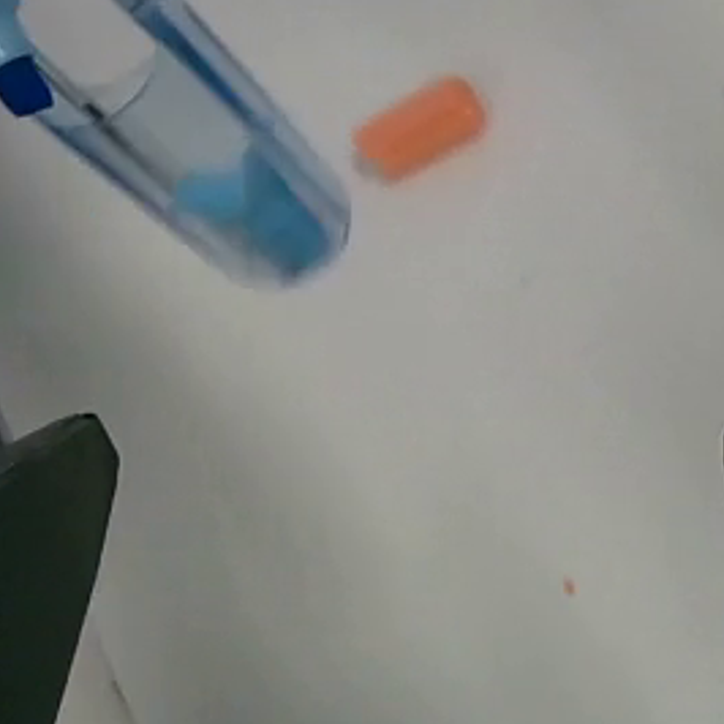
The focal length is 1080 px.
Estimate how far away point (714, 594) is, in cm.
29.6
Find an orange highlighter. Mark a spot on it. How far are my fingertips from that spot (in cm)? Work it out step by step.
Where the fingertips would meet: pixel (416, 435), depth ≈ 14.9 cm
Orange highlighter: pixel (439, 118), depth ≈ 37.3 cm
Ahead = object depth - fingertip depth = 37.3 - 14.9 = 22.4 cm
Right of the fingertips ≈ 0.0 cm
Down from the fingertips ≈ -8.1 cm
Straight-line distance = √(ahead² + right² + down²) = √(22.4² + 0.0² + (-8.1)²) = 23.8 cm
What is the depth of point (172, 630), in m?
0.353
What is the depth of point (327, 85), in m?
0.417
